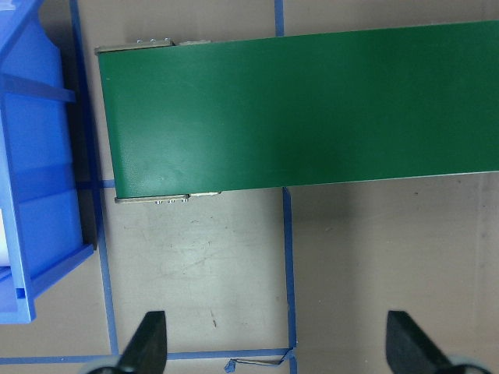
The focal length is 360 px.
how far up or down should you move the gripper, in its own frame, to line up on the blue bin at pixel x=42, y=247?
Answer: You'd move 2.8 cm down.
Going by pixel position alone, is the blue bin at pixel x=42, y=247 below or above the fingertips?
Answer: In the image, the blue bin at pixel x=42, y=247 is above the fingertips.
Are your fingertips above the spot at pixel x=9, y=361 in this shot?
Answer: Yes.
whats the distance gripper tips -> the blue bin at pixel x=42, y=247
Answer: Close to 31.3 cm.
